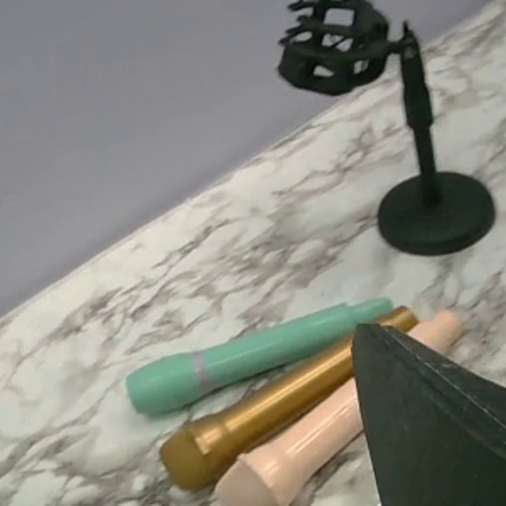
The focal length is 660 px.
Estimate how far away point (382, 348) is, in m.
0.13
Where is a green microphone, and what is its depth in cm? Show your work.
Pixel: (174, 382)
Endpoints: (130, 399), (384, 298)
Size in the image = √((384 − 130)² + (399 − 298)²) = 273 px
Physical size ≈ 23.2 cm
Depth = focal length × physical size ÷ size in the image = 660 × 23.2 ÷ 273 = 56.1 cm
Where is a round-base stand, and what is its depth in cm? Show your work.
Pixel: (457, 221)
Endpoints: (378, 225), (492, 204)
Size in the image = √((492 − 378)² + (225 − 204)²) = 116 px
Physical size ≈ 10.5 cm
Depth = focal length × physical size ÷ size in the image = 660 × 10.5 ÷ 116 = 59.7 cm
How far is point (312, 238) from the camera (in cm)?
68.2
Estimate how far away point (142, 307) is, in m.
0.69
